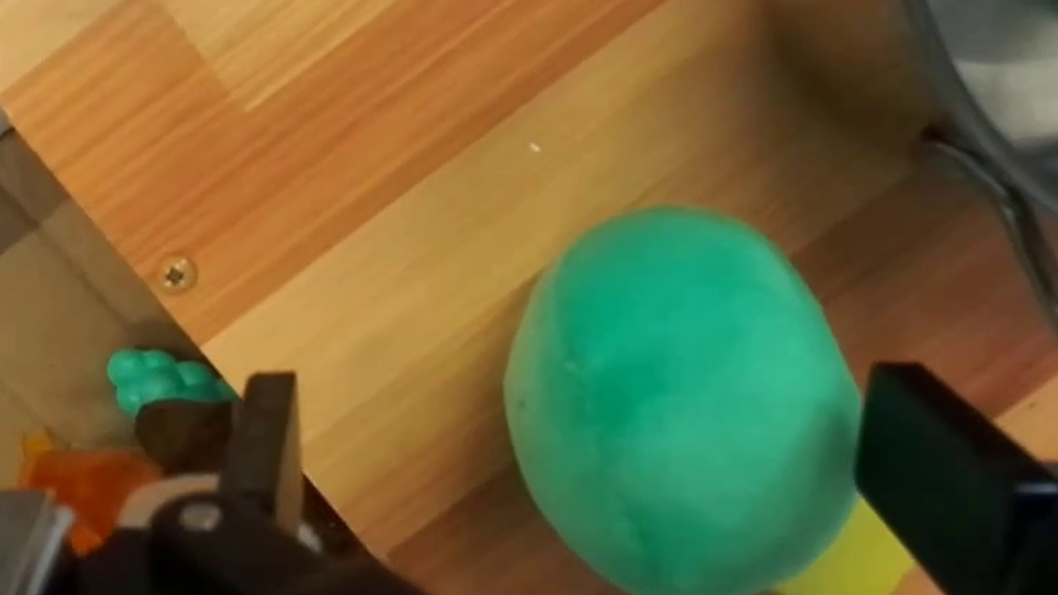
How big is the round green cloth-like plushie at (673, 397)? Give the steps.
Actual size ≈ 6.5 cm
Endpoints: (595, 230), (763, 589)
Size in pixels = √((763 - 595)² + (589 - 230)²) = 396 px
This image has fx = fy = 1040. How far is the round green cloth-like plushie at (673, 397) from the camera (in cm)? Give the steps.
Distance = focal length · actual size / size in pixels = 1040 · 6.5 / 396 = 17.1 cm
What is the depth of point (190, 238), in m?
0.201
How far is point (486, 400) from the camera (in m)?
0.215
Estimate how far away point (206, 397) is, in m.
0.282
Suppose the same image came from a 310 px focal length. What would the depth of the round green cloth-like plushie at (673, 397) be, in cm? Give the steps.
Distance = focal length · actual size / size in pixels = 310 · 6.5 / 396 = 5.1 cm
